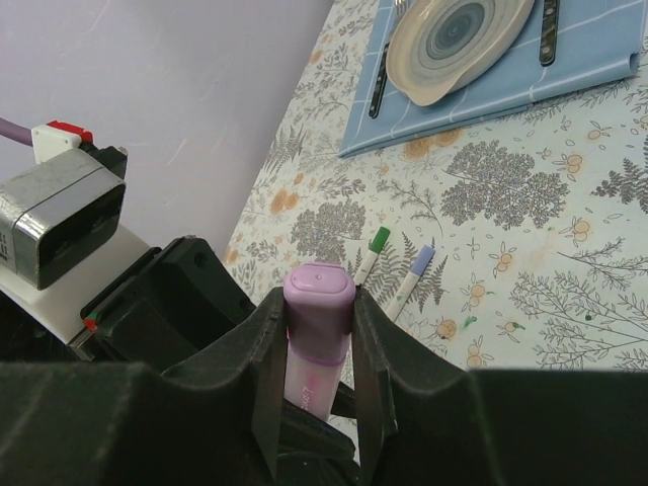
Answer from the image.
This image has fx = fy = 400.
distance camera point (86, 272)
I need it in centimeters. I'd say 17.1 cm.
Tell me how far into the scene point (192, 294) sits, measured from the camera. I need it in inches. Point (192, 294) sits about 7.4 in away.
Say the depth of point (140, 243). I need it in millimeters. I'd estimate 195 mm.
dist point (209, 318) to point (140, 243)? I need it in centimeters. Roughly 5.0 cm in a straight line.
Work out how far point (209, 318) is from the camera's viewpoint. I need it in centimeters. Somewhere near 19.4 cm.
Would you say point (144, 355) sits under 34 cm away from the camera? Yep.
